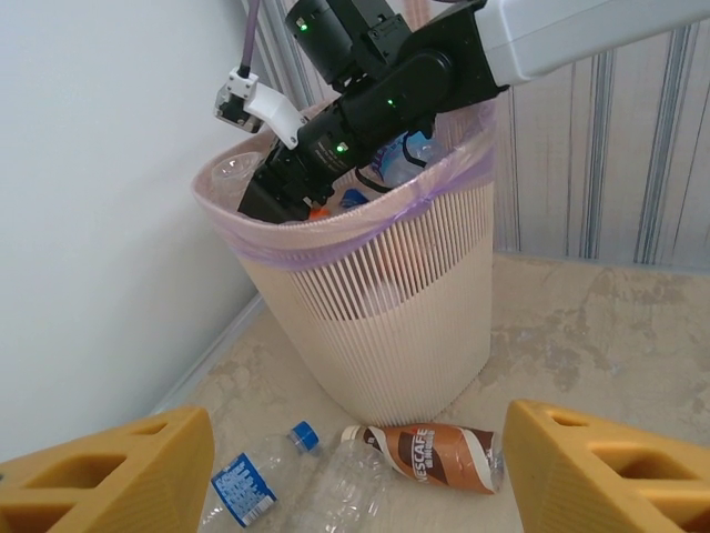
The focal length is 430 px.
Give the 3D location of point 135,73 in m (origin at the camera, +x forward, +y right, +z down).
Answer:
(0.593, -0.297, -0.263)

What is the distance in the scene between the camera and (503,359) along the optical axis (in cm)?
52.6

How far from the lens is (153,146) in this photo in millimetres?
631

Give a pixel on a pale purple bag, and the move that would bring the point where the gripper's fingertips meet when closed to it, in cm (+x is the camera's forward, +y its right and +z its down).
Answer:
[438,189], offset (22.4, 6.4, -8.9)

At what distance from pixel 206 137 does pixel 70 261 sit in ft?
0.930

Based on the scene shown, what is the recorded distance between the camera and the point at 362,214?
29.2 centimetres

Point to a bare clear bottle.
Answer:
(346, 489)

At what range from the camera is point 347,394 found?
46.4 cm

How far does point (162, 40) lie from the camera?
0.619m

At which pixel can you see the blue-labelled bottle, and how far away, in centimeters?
[253,480], 43.3 centimeters

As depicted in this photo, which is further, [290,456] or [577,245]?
[577,245]

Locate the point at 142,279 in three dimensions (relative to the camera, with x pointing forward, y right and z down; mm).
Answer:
(645, -311, 23)

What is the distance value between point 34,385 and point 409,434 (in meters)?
0.472

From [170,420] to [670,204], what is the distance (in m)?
0.686

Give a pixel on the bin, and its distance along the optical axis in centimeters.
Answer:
(388,322), 36.8 centimeters

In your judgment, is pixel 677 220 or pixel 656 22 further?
pixel 677 220

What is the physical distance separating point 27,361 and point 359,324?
44.6 centimetres

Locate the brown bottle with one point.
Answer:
[430, 455]

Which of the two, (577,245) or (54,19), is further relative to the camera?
(577,245)

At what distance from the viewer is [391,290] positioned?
13.63 inches

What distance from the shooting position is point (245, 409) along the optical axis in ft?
1.867

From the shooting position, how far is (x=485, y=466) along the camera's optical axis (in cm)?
37.6
